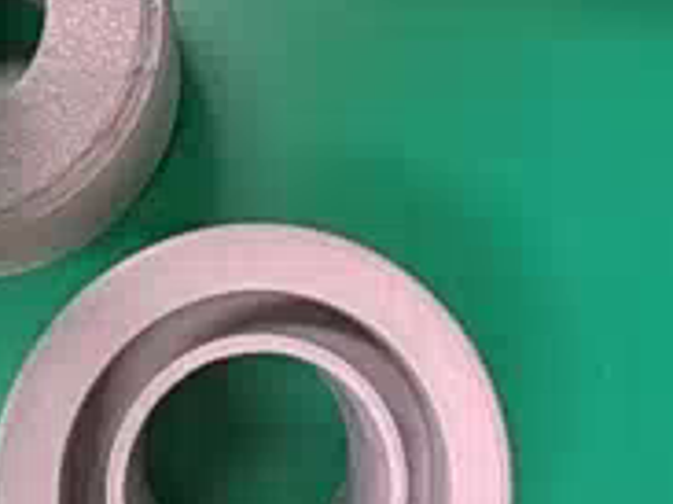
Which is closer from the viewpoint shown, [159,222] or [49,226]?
[49,226]

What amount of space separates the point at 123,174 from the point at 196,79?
0.210 ft

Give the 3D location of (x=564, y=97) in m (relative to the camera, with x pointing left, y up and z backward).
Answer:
(-0.063, 0.043, -0.222)

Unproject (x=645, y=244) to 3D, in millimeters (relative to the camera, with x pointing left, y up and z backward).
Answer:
(-85, 2, -222)

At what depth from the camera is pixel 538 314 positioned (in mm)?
217

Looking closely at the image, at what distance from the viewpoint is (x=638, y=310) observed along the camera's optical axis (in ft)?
0.724

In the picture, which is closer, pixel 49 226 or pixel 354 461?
pixel 49 226

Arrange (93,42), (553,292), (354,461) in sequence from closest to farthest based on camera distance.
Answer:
(93,42)
(354,461)
(553,292)

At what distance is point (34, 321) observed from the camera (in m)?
0.206

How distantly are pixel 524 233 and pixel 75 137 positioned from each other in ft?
0.414

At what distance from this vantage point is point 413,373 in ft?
0.500

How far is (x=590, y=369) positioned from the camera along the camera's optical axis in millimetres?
218

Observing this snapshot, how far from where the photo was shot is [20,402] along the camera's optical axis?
14.6 cm

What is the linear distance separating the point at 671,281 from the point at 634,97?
2.06 inches

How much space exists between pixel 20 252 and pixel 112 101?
0.036 meters

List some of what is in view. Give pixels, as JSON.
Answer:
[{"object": "thick ring", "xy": [75, 141]}]

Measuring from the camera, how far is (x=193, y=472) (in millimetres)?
208

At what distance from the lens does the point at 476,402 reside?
0.153m
